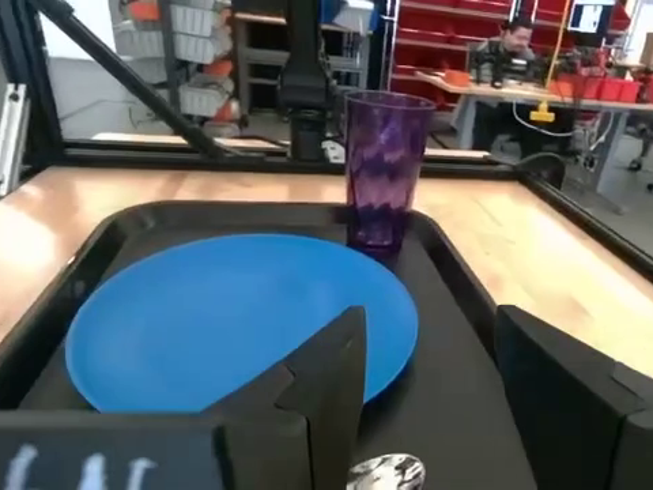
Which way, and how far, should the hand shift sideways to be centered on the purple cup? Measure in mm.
left: 13
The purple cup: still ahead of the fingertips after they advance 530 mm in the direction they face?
no
